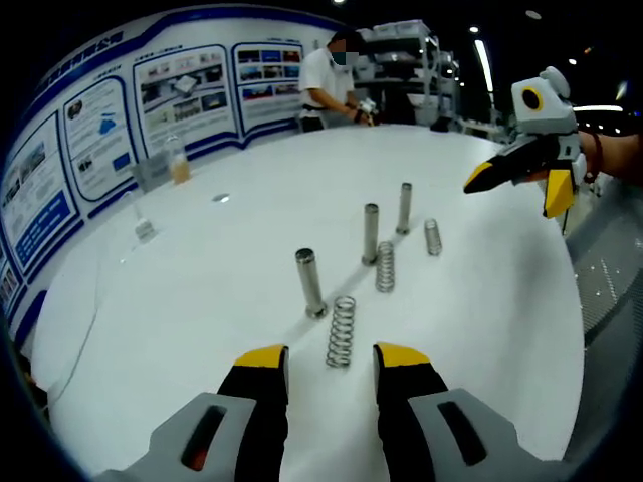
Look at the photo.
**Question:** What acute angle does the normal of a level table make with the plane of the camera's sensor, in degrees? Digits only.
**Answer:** 35

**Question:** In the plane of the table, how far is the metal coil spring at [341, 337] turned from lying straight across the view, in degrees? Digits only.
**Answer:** 81

